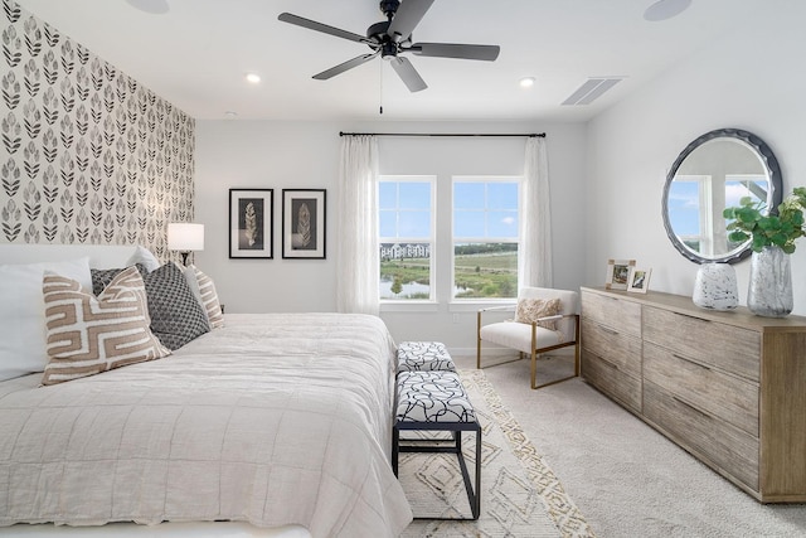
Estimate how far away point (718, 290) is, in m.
2.30
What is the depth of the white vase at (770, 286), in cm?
204.7
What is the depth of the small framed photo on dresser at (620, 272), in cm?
347.3
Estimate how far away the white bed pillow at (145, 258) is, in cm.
245.1
